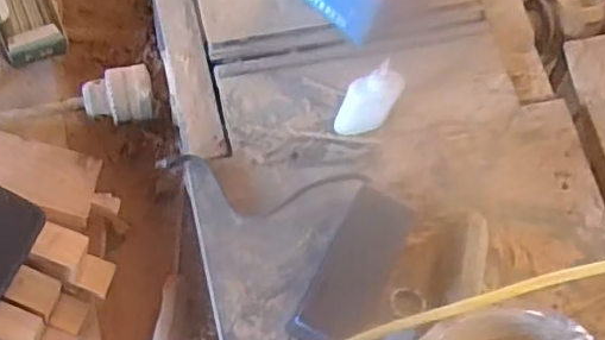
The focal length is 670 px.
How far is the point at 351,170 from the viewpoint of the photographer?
1.964ft

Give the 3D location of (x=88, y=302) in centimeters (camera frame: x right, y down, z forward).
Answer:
(-18.9, 11.7, 56.8)

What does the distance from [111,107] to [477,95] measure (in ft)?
1.075

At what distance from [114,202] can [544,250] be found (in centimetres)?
36.6

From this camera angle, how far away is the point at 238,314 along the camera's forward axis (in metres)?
0.538

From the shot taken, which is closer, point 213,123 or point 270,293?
point 270,293

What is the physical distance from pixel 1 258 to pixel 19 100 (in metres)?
0.196

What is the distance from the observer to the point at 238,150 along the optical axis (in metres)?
0.592

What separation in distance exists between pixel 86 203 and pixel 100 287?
0.250ft

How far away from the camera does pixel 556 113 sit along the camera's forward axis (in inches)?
25.67

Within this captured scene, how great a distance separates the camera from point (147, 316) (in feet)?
2.036

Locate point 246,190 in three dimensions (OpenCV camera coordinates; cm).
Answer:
(-4.9, 1.8, 58.0)

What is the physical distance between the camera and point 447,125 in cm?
63.1

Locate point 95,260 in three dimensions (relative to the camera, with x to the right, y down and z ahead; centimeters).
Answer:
(-17.7, 7.7, 55.4)

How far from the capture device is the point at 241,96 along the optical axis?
24.23 inches

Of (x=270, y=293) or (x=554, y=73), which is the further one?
(x=554, y=73)

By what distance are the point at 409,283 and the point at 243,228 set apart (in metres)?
0.143

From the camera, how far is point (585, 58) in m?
0.687

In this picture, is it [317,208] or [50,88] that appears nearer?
[317,208]

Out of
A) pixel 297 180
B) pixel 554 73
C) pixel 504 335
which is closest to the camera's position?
pixel 504 335

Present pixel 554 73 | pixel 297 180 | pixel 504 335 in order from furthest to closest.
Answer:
pixel 554 73
pixel 297 180
pixel 504 335

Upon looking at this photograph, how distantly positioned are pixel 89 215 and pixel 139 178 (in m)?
0.083

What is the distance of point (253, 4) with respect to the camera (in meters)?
0.651
